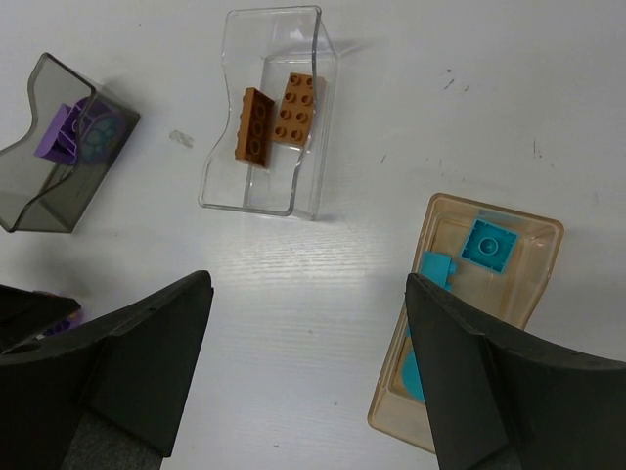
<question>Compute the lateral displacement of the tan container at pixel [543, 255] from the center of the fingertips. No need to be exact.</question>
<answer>From here, 15cm right.</answer>
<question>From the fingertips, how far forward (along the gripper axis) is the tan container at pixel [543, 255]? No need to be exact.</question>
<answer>Looks like 7cm.</answer>
